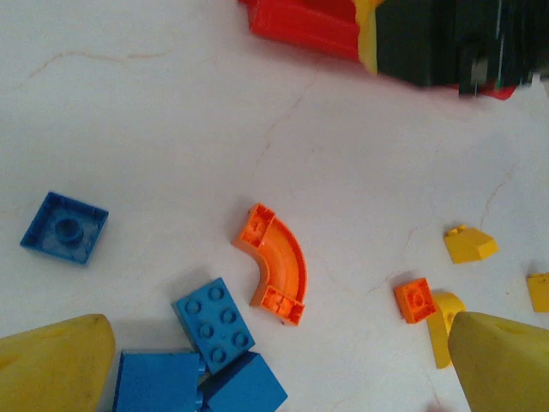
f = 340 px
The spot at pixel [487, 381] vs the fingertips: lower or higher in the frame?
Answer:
In the frame, the spot at pixel [487, 381] appears lower than the fingertips.
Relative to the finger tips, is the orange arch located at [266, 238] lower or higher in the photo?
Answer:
In the photo, the orange arch located at [266, 238] appears higher than the finger tips.
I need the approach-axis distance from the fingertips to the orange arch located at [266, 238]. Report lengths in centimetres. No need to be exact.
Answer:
14 centimetres.
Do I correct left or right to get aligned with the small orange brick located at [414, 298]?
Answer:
Right.
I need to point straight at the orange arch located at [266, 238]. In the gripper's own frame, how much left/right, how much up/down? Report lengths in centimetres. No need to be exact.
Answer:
Left 1 centimetre, then down 5 centimetres.
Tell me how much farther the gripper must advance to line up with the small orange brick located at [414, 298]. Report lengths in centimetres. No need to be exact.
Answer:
16 centimetres.
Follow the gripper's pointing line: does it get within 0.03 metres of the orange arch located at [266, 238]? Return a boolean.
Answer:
False
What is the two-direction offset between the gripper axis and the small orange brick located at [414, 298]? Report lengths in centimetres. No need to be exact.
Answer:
Right 12 centimetres, then down 13 centimetres.
